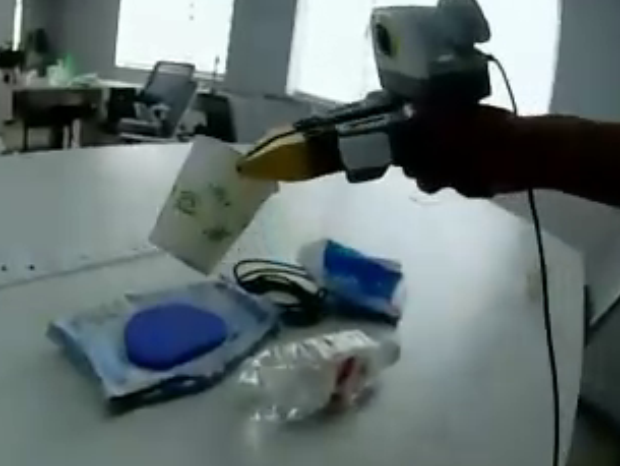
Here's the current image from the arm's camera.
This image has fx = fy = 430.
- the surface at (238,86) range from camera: 313.2 centimetres
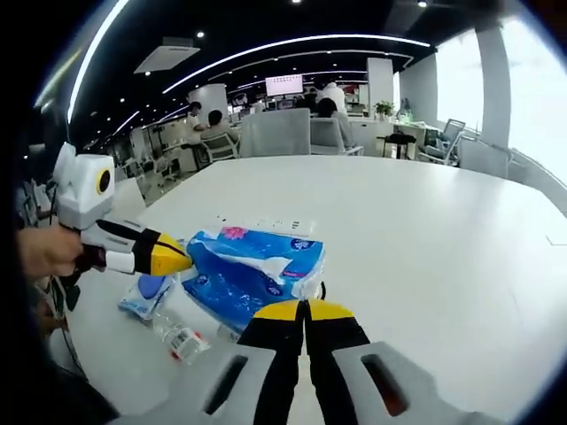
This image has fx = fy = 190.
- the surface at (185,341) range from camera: 16.3 centimetres
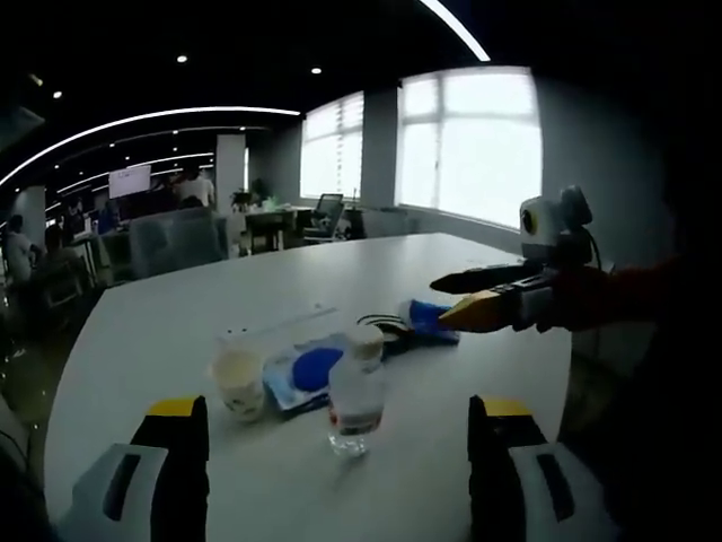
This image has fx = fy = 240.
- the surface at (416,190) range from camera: 268.5 centimetres
